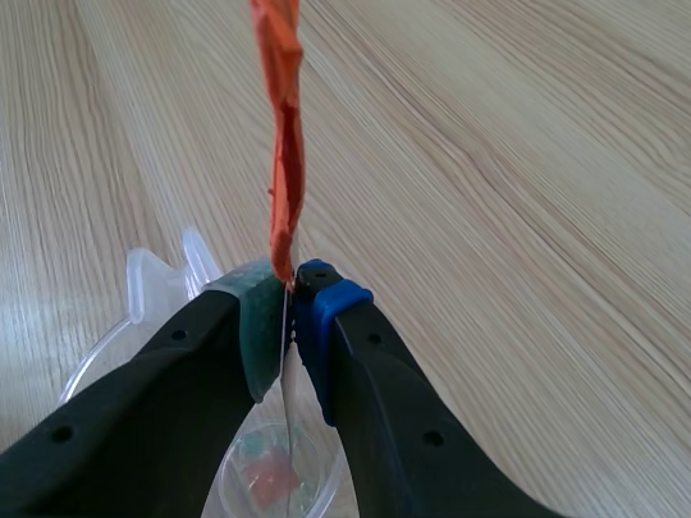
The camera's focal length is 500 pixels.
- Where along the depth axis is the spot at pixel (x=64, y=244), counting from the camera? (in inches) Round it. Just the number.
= 12
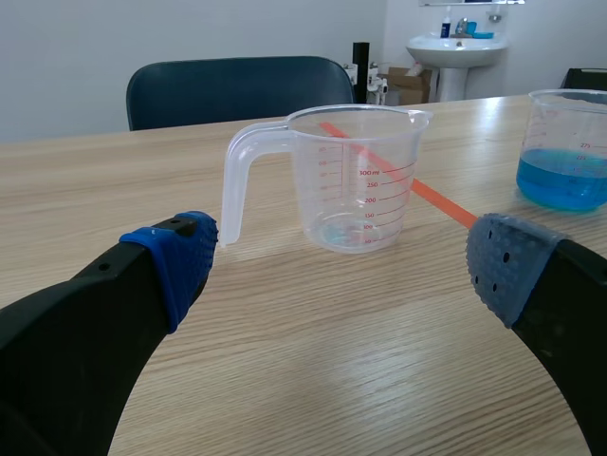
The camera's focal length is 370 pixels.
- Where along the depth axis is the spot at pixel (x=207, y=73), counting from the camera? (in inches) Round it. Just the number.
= 28
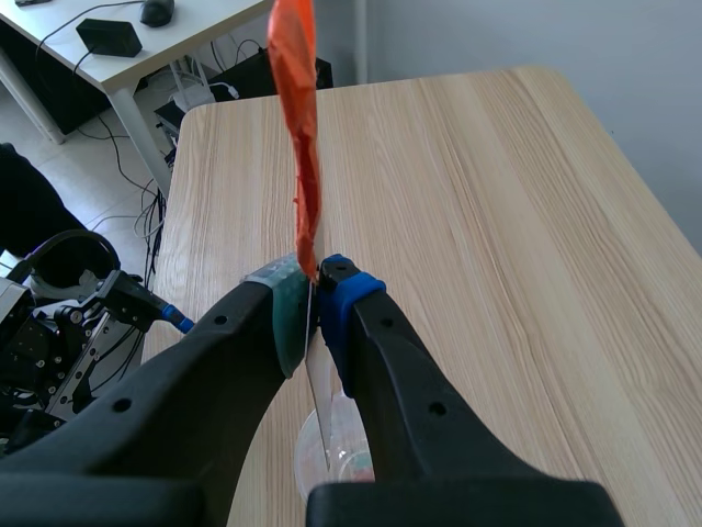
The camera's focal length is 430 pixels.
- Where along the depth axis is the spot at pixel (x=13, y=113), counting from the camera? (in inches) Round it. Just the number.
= 83
